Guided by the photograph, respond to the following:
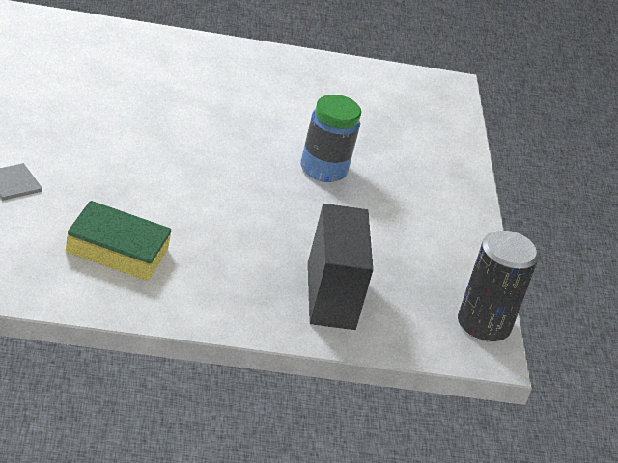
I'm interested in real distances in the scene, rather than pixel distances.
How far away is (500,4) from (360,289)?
2594 millimetres

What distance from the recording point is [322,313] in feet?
5.90

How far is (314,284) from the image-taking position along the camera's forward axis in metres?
1.81

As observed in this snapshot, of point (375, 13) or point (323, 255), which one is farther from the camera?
point (375, 13)

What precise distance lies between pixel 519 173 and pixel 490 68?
437 mm

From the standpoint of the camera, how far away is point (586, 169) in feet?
12.15

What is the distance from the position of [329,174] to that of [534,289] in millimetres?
1385

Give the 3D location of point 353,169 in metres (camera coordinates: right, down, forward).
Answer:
(0.059, -0.081, 2.063)

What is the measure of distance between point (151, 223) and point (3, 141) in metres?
0.25

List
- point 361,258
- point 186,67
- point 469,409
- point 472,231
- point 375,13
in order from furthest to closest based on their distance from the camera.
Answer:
point 375,13 > point 469,409 > point 186,67 > point 472,231 > point 361,258

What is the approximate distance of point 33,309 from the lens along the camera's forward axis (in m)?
1.74

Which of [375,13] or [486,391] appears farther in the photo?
[375,13]

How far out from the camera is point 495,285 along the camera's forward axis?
179.0 centimetres

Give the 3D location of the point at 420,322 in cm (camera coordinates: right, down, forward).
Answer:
(13.0, 10.7, 185.0)

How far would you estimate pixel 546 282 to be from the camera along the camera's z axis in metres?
3.34

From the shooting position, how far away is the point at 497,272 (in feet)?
5.84

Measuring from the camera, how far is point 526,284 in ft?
5.91
